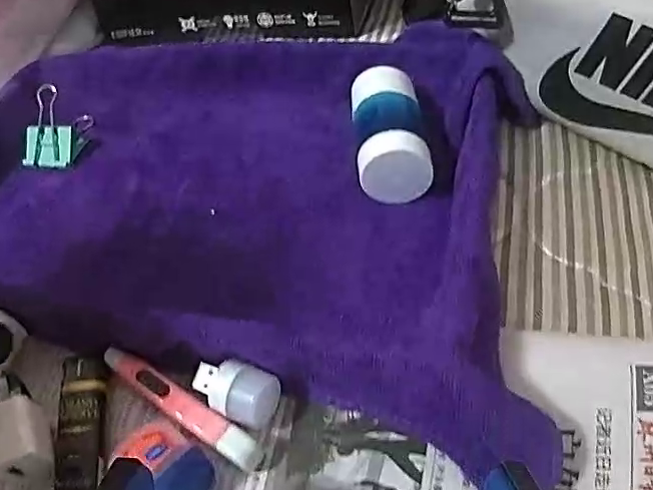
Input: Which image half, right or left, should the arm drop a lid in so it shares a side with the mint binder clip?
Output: Left.
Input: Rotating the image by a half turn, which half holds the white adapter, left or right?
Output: Right.
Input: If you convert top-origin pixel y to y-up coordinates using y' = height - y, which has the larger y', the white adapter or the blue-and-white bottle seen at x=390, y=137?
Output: The blue-and-white bottle.
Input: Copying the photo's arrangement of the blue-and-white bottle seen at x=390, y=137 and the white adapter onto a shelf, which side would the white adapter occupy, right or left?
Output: Left.
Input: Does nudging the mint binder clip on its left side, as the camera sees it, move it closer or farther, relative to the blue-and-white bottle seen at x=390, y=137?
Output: Closer.
